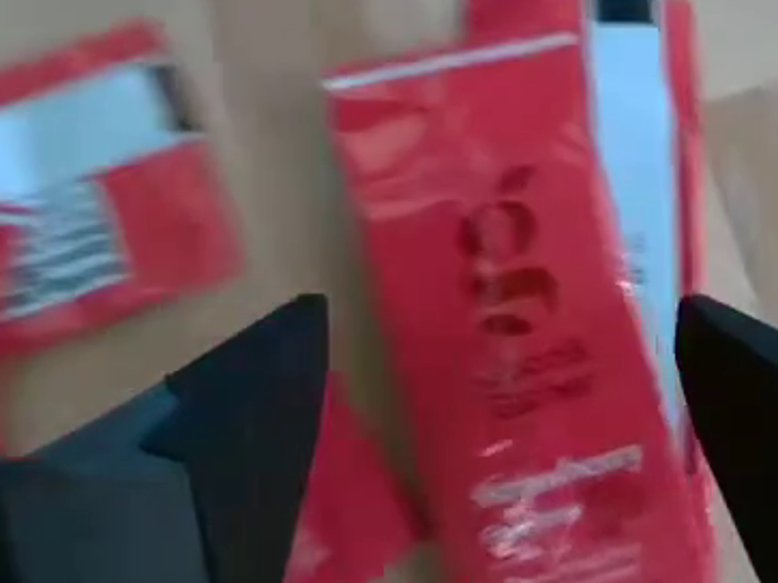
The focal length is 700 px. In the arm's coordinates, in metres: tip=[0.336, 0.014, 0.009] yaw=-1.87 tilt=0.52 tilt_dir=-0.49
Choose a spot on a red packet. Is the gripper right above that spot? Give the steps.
Red packet: pixel (506, 275)
Spot straight below the gripper: (497, 326)
Gap right in the image ≈ 0.002 m
Gap up in the image ≈ 0.009 m
Image right, in the arm's axes = (cos(yaw), sin(yaw)) = (cos(-1.87), sin(-1.87)) = (-0.295, -0.956)
Image up, in the arm's axes = (-sin(yaw), cos(yaw)) = (0.956, -0.295)
Move = gap right * image right + gap up * image up = 0.002 * (-0.295, -0.956) + 0.009 * (0.956, -0.295) = (0.008, -0.005) m
Target = tip + move = (0.336, 0.014) + (0.008, -0.005) = (0.344, 0.009) m
Length of the move = sqrt(0.008^2 + (-0.005)^2) = 0.009 m
Lined up (within 0.02 m)? 0.009 < 0.02, so yes
